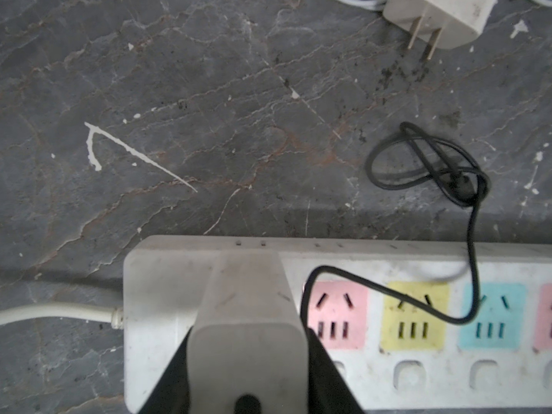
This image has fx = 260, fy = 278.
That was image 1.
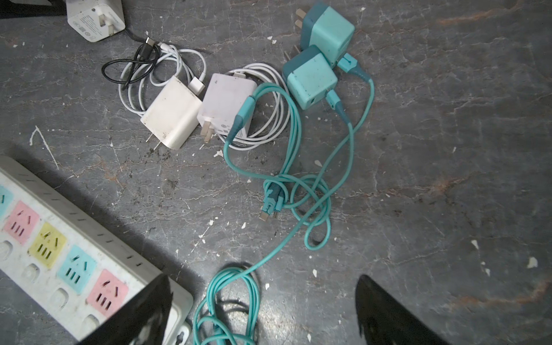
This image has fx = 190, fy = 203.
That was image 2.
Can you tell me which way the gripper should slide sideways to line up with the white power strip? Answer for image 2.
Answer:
left
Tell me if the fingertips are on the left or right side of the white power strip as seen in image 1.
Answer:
left
